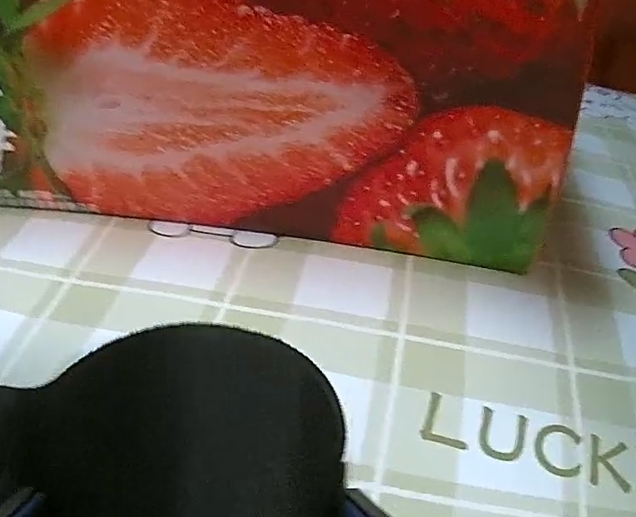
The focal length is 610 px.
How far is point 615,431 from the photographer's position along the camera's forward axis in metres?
0.195

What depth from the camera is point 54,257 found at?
25.0 cm

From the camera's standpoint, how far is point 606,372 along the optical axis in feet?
0.713

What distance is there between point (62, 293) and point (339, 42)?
0.142 m

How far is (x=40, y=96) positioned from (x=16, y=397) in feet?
0.429

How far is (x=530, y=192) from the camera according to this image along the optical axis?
23.5 cm

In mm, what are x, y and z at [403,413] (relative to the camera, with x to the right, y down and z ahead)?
(28, 49, 197)

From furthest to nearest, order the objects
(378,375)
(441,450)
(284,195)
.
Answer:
(284,195) → (378,375) → (441,450)

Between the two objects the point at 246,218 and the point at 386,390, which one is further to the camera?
the point at 246,218

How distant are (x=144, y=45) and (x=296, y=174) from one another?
0.077 meters

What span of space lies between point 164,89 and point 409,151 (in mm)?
95

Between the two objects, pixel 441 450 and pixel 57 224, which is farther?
pixel 57 224

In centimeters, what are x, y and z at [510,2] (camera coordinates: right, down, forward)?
(6.7, -8.6, 19.1)

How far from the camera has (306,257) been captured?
0.846 ft

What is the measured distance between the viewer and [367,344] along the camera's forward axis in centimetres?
22.1

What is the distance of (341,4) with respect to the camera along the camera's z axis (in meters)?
0.202

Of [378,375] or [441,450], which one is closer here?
[441,450]

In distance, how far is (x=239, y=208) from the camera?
26.1cm

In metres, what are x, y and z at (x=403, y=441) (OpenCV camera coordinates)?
(0.028, 0.056, 0.188)

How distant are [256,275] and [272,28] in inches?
3.77

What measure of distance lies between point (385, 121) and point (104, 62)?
0.109 m

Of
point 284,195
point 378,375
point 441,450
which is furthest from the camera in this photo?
point 284,195

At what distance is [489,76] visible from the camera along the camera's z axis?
209 millimetres
